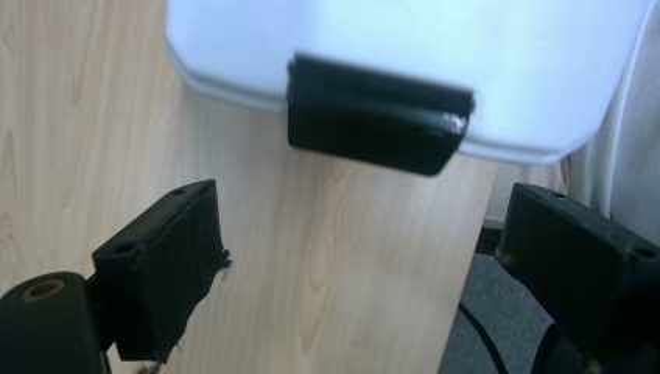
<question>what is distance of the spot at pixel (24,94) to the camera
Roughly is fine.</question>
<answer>Approximately 11 in</answer>
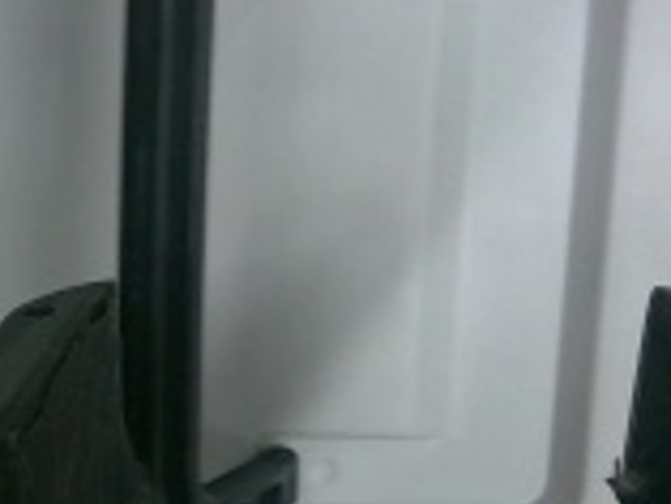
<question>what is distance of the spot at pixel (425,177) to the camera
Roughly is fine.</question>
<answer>Approximately 6 in</answer>
